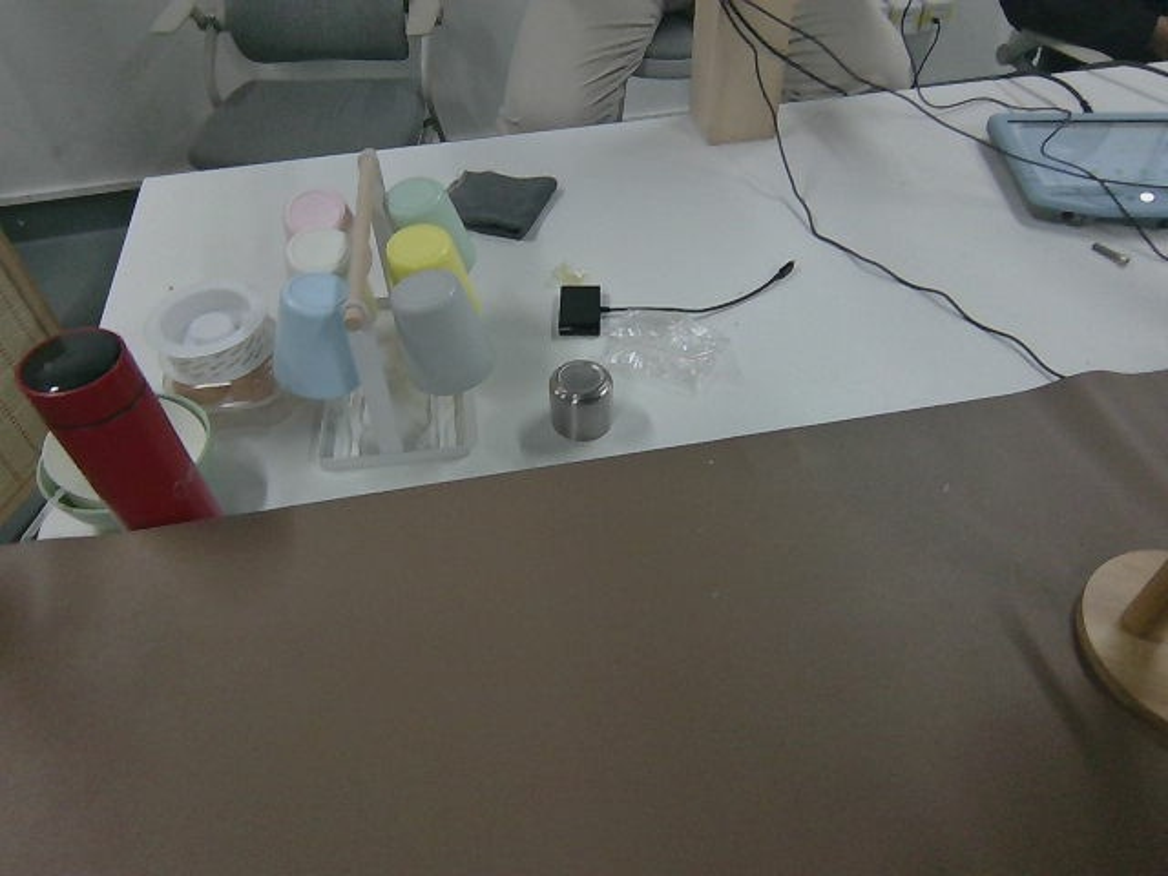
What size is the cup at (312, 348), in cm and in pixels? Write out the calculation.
Physical size ~ 9.7 cm
Edge pixels: (304, 274), (319, 399)
Apparent size = sqrt((319 - 304)**2 + (399 - 274)**2) = 126 px
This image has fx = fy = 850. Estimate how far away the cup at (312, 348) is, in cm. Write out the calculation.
Depth = focal length * physical size / apparent size = 850 * 9.7 / 126 = 65.4 cm
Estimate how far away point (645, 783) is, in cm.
45.1
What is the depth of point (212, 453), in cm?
74.1
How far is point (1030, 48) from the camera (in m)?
1.668
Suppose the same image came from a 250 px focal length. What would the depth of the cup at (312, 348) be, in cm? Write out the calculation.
Depth = focal length * physical size / apparent size = 250 * 9.7 / 126 = 19.2 cm
